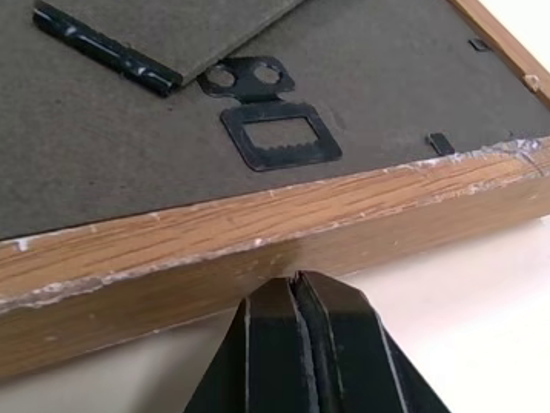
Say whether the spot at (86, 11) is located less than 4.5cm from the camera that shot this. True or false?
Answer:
false
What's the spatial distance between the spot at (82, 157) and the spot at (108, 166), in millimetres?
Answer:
about 4mm
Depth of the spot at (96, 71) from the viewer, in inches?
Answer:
about 4.2in
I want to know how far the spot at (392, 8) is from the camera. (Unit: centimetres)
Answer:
about 16.0cm
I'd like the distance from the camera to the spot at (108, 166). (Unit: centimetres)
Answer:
about 9.5cm
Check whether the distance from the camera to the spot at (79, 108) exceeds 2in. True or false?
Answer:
true
